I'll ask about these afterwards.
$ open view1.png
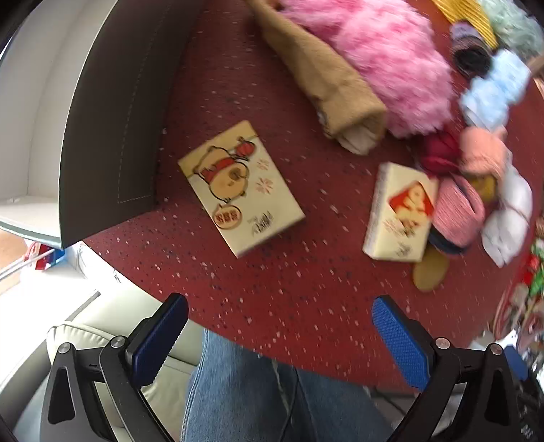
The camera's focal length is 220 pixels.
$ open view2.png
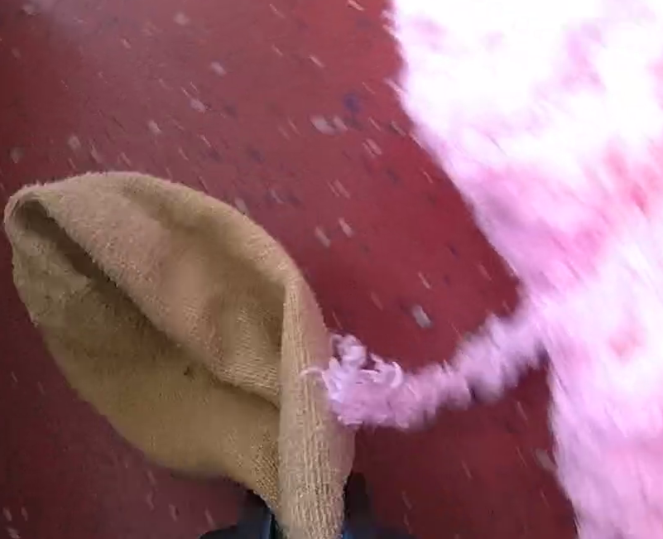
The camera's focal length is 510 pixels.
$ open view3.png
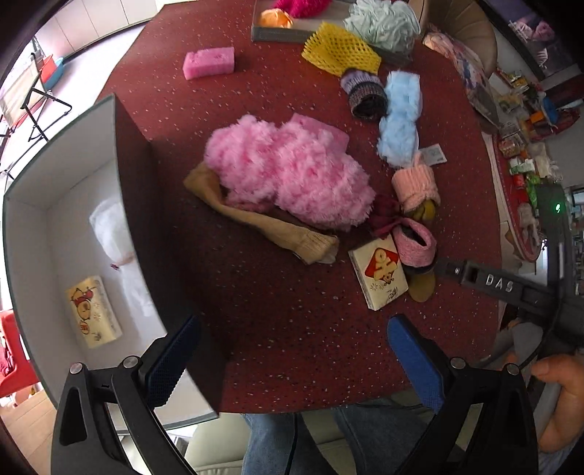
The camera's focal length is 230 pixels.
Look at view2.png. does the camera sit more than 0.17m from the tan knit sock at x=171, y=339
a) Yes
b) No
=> b)
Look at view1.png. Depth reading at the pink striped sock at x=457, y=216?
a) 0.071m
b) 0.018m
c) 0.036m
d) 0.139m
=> d)
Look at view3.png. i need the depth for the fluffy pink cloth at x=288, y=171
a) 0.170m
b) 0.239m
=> a)
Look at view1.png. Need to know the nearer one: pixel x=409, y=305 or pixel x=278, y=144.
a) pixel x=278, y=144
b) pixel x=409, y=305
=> a)
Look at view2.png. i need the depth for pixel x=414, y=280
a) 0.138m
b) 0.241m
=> a)
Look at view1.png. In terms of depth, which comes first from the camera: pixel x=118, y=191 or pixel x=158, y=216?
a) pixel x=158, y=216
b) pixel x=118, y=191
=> b)
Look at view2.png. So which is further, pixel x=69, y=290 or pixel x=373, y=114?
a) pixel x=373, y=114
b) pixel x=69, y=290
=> a)
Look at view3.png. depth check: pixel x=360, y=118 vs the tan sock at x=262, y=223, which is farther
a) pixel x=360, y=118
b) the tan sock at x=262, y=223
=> a)
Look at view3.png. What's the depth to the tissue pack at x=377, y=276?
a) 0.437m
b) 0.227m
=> b)
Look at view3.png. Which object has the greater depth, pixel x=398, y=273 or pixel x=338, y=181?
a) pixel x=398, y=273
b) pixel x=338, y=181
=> a)
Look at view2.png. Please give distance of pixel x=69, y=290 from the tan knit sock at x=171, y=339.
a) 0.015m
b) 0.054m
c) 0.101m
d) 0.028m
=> d)
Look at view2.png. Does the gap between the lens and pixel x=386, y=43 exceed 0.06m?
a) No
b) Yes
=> b)
